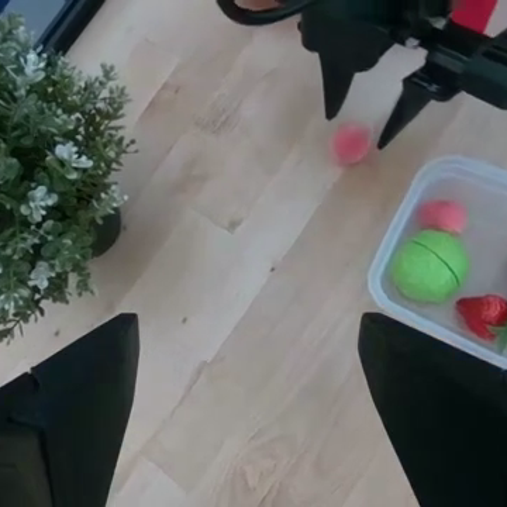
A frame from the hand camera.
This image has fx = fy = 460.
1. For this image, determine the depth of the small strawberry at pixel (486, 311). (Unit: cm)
31.2 cm
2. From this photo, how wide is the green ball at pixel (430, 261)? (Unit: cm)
5.4 cm
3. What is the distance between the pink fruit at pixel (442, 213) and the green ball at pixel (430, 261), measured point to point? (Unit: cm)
4.5 cm
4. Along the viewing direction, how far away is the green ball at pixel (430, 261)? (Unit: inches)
12.4 in
